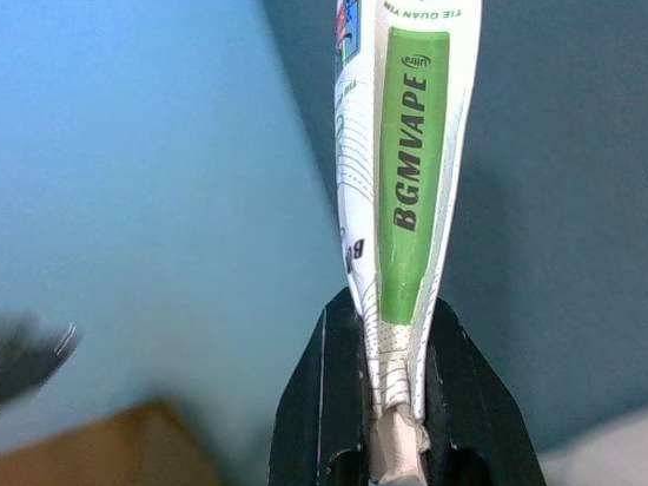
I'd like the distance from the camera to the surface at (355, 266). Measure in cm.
Approximately 9.2 centimeters.
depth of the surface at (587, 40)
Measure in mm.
Approximately 228 millimeters.
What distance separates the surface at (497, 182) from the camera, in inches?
Approximately 9.8 inches.
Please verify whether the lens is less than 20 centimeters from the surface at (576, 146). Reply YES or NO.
NO.
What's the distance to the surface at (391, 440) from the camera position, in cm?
Approximately 7.6 centimeters.
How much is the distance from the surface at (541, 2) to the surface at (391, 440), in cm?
Approximately 22.5 centimeters.
